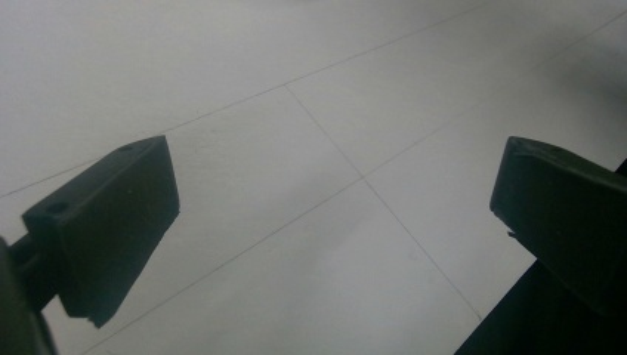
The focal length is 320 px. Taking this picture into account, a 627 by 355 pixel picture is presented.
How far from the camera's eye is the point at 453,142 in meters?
0.246

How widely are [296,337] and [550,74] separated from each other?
340 millimetres

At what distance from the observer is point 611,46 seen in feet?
1.184

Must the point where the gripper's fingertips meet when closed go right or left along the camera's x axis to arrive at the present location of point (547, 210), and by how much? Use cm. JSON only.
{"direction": "right", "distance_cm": 4.5}

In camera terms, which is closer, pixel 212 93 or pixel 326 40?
pixel 212 93

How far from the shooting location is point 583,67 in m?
0.331

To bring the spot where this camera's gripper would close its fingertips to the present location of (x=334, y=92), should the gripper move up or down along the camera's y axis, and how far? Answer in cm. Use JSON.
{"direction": "up", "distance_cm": 6.1}

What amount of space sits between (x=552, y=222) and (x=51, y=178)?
22.4 centimetres

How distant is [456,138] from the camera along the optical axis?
249 mm

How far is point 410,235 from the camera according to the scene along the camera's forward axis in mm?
201

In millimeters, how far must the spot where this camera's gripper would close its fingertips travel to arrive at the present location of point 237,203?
98

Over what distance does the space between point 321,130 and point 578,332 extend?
0.199 m

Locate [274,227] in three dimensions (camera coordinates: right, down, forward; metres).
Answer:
(-0.023, 0.029, 0.187)

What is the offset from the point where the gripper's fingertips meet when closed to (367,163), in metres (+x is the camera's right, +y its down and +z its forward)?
(0.032, -0.005, 0.114)

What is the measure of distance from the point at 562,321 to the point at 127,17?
0.364m

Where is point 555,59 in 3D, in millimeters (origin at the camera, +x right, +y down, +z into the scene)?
(249, -121, 327)

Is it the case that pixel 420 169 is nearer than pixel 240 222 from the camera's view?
No

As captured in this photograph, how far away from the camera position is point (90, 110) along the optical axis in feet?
0.661

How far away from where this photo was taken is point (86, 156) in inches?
7.34

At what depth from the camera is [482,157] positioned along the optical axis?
0.245 meters

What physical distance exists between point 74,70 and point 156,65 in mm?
50

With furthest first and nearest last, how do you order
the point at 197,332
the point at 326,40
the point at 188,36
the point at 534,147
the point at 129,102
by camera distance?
the point at 326,40
the point at 188,36
the point at 129,102
the point at 197,332
the point at 534,147

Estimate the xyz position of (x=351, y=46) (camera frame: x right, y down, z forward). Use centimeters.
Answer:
(3.2, -11.4, 27.8)

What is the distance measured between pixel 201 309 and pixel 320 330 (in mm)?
60

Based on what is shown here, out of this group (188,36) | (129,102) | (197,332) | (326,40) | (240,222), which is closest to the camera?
(197,332)

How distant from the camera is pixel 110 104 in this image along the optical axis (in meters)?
0.206

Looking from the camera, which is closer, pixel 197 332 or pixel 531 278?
pixel 197 332
